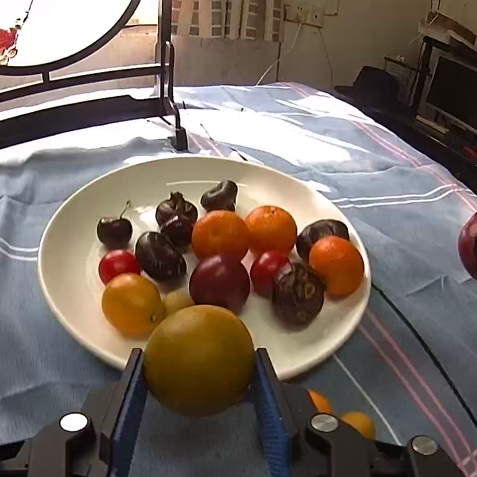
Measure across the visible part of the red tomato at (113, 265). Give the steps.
True size: about 2.8 cm
Opposite edges: (98, 270), (136, 259)
Apparent size = sqrt((136 - 98)^2 + (270 - 259)^2) = 40 px
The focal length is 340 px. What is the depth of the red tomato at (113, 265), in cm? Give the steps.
Distance from the camera = focal length * true size / apparent size = 340 * 2.8 / 40 = 23.8 cm
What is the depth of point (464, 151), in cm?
82.5
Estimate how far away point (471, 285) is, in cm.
27.4
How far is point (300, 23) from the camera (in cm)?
103.4
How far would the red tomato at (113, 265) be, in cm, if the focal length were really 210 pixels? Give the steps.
Distance from the camera = focal length * true size / apparent size = 210 * 2.8 / 40 = 14.7 cm
